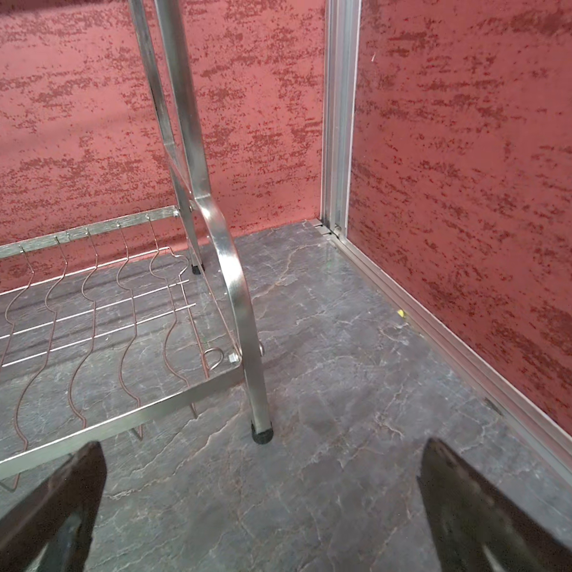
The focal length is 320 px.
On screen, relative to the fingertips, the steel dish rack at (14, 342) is higher.
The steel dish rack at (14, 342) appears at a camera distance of 14 inches.
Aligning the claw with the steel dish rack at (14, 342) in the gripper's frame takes 10 inches left and 5 inches down.
